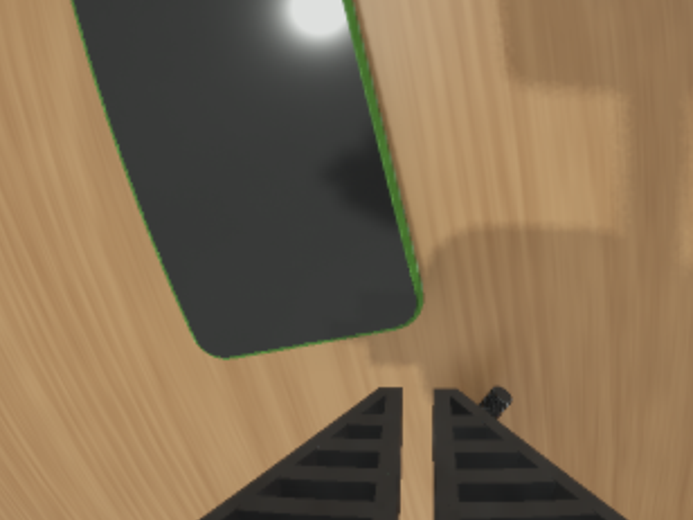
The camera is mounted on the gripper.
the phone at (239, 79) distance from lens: 14.7 cm
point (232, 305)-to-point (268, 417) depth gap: 2.8 cm
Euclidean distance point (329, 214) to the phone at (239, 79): 4.4 cm
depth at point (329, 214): 16.0 cm
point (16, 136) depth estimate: 17.0 cm
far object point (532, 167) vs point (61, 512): point (61, 512)
